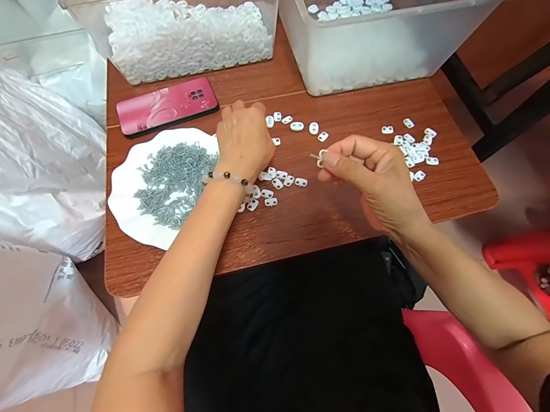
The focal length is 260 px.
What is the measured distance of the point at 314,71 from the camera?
0.443 metres

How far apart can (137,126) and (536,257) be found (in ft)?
3.427

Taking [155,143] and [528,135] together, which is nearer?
[155,143]

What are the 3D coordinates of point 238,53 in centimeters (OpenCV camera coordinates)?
(-6.5, -27.6, 47.1)

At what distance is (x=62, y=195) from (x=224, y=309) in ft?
1.624

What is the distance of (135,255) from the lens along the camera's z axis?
0.358m

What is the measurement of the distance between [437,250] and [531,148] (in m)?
1.439

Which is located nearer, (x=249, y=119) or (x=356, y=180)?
(x=356, y=180)

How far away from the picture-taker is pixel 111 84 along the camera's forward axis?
475 millimetres

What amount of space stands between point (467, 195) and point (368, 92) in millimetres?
241

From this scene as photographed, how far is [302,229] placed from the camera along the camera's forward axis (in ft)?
1.228

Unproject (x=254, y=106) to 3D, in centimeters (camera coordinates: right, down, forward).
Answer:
(-2.7, -13.2, 34.4)

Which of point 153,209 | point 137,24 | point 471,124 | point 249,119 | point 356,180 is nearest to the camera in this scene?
point 356,180

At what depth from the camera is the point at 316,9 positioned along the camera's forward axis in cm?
55.2

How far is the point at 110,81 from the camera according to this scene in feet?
1.560

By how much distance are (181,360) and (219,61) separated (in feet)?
1.553

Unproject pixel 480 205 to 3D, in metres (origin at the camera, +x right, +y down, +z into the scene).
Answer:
(0.309, -0.001, 0.385)

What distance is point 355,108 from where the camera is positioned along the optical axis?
46.1 centimetres

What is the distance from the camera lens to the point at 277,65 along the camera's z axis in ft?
1.628

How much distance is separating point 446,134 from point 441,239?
10.00 inches

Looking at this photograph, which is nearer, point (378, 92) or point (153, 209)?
point (153, 209)

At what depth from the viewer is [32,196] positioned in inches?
23.67

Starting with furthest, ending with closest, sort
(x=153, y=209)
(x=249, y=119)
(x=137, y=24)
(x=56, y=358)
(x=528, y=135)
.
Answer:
(x=528, y=135)
(x=56, y=358)
(x=137, y=24)
(x=153, y=209)
(x=249, y=119)
